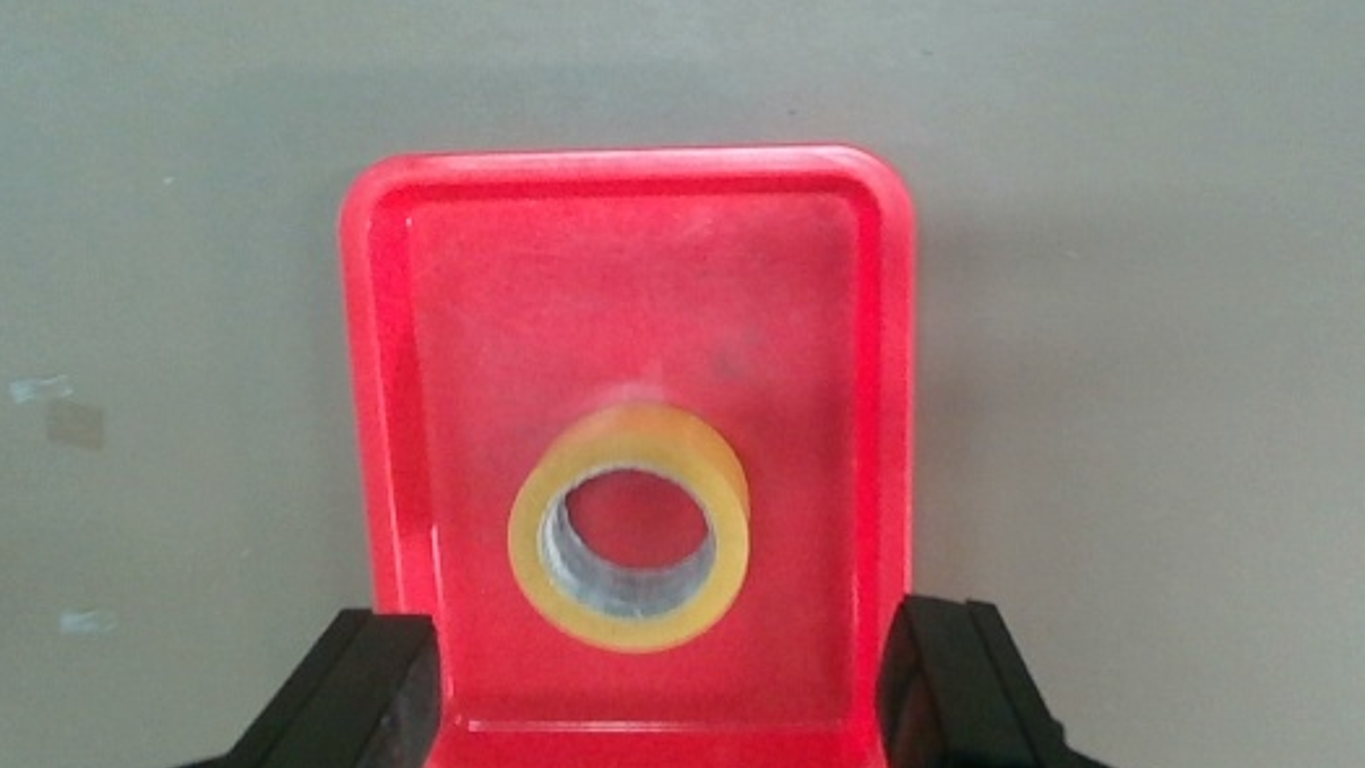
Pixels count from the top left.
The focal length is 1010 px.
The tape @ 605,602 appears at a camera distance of 48.8 centimetres.
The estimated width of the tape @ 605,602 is 11.1 centimetres.
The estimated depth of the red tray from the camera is 49.7 centimetres.
